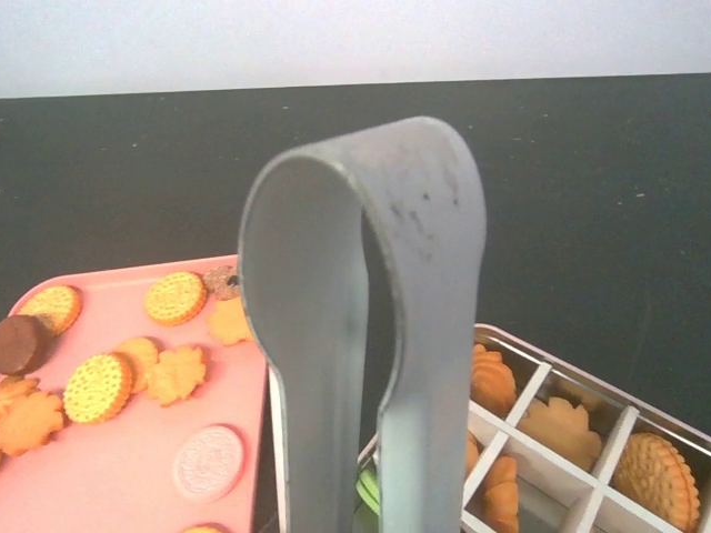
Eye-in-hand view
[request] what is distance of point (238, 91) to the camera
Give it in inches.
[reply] 23
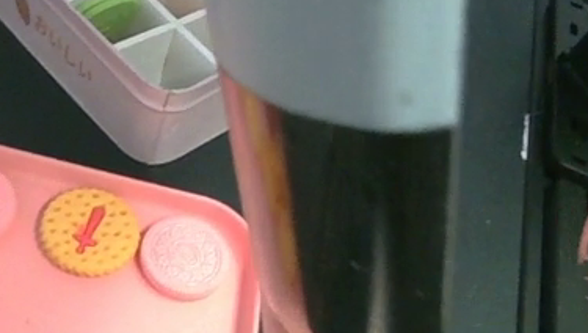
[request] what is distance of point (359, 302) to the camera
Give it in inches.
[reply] 2
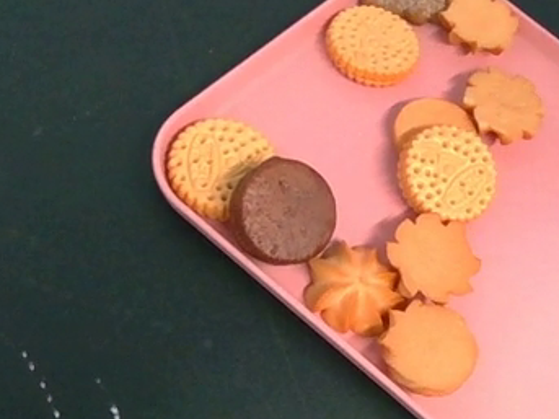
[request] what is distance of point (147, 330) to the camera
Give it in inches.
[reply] 11
